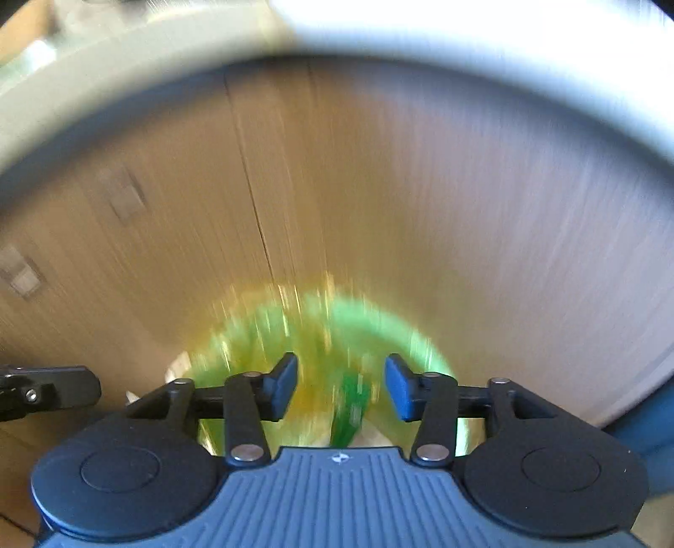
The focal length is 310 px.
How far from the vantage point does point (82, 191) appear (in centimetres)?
16.2

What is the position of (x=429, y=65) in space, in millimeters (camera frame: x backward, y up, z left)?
(-168, 147, -59)

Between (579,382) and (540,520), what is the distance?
0.28 meters

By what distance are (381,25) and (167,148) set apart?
0.594 ft

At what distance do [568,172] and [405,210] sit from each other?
0.15 meters

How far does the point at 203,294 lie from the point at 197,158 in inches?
5.54

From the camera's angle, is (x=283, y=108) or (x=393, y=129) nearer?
(x=393, y=129)

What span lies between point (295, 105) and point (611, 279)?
1.000 ft

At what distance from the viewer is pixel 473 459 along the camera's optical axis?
0.169 ft

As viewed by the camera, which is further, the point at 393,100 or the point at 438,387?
the point at 393,100

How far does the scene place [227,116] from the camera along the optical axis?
0.749ft

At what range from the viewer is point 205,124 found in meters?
0.22

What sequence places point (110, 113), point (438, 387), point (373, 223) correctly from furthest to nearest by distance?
point (373, 223)
point (110, 113)
point (438, 387)

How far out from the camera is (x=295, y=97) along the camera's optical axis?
251mm

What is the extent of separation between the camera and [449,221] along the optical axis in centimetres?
24.9

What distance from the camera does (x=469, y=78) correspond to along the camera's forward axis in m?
0.16

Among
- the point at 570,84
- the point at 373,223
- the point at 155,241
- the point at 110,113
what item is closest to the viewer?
the point at 570,84

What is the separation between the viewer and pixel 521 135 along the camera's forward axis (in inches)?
6.52

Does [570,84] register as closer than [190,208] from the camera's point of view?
Yes

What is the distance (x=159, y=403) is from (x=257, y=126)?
0.840ft

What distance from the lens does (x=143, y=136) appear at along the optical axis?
0.18 meters

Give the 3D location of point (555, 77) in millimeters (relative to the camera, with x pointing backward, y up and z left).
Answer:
(-118, 117, -122)

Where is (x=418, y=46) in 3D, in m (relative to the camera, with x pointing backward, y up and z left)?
(-0.158, 0.155, -0.051)
